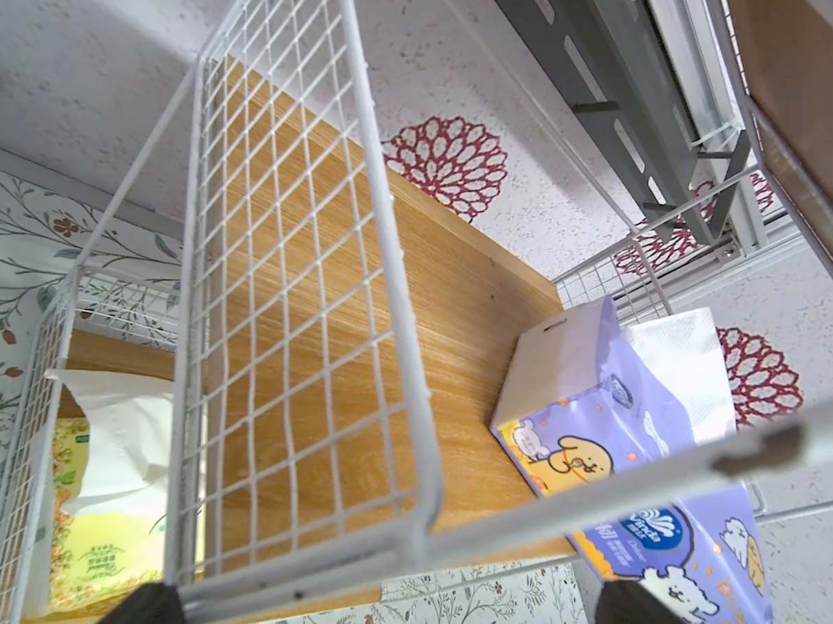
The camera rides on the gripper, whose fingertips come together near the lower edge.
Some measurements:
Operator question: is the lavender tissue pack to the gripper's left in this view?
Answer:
no
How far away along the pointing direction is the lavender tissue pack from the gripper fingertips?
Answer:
9.7 centimetres
